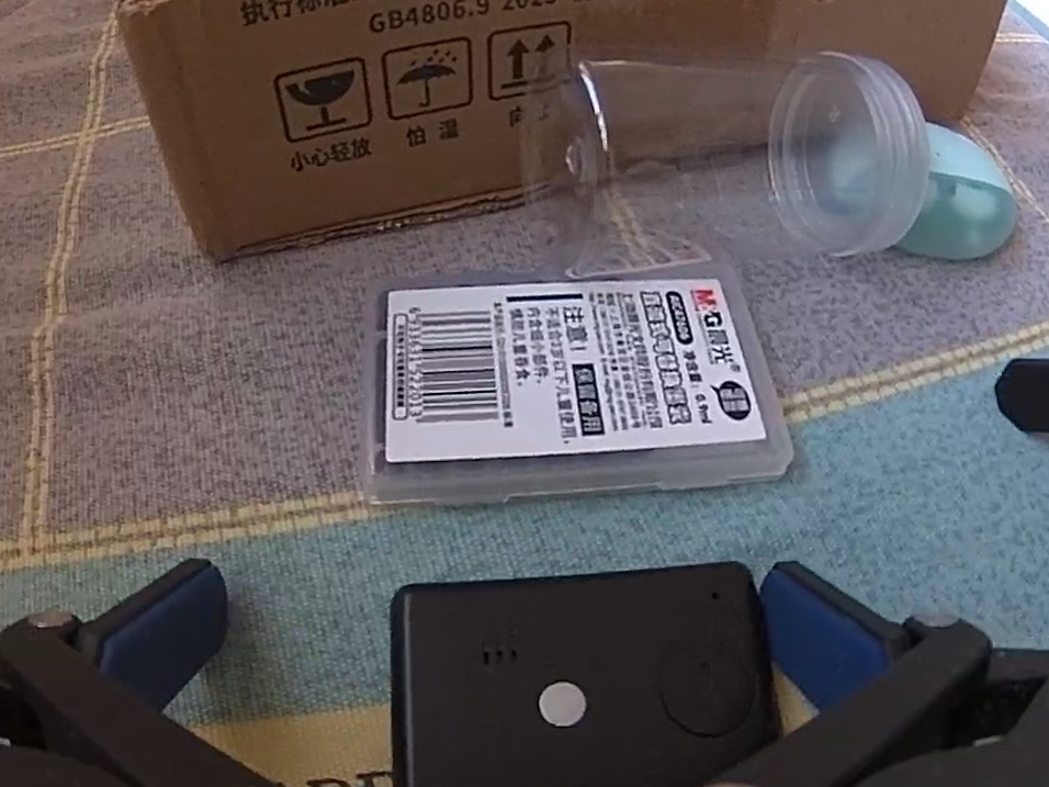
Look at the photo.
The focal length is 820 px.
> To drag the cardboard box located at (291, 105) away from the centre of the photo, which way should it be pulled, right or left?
left
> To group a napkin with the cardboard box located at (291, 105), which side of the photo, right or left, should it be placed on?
left
